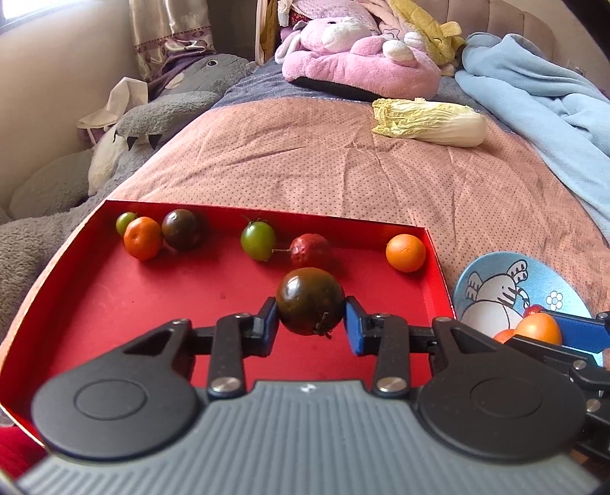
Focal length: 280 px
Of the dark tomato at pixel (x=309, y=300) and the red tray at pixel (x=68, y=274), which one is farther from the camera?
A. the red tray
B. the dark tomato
A
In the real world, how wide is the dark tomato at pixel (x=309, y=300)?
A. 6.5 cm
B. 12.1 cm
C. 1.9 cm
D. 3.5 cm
D
